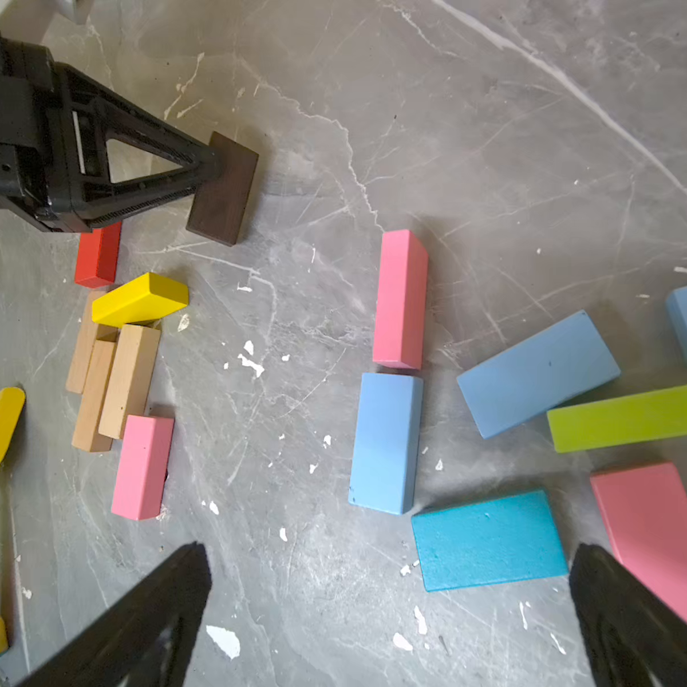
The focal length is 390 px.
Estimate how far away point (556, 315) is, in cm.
17.9
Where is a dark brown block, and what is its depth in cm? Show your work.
Pixel: (224, 189)
Edges: (210, 238), (236, 143)
Size in the image = sqrt((236 - 210)**2 + (238 - 143)**2) = 98 px
Actual size ~ 6.3 cm
Distance from the camera = focal length * actual size / size in the image = 390 * 6.3 / 98 = 25.1 cm
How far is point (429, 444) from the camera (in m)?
0.192
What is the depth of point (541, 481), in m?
0.169
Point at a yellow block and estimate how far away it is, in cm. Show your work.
Pixel: (138, 298)
Edges: (94, 322), (182, 283)
Size in the image = sqrt((182 - 94)**2 + (322 - 283)**2) = 96 px
Actual size ~ 7.0 cm
Distance from the camera = focal length * actual size / size in the image = 390 * 7.0 / 96 = 28.4 cm
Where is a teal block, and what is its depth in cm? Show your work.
Pixel: (489, 541)
Edges: (419, 559), (557, 531)
Size in the image = sqrt((557 - 419)**2 + (559 - 531)**2) = 141 px
Actual size ~ 5.8 cm
Distance from the camera = focal length * actual size / size in the image = 390 * 5.8 / 141 = 16.0 cm
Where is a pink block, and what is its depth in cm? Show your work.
Pixel: (143, 466)
Edges: (119, 463), (167, 471)
Size in the image = sqrt((167 - 119)**2 + (471 - 463)**2) = 49 px
Actual size ~ 3.2 cm
Distance from the camera = focal length * actual size / size in the image = 390 * 3.2 / 49 = 25.5 cm
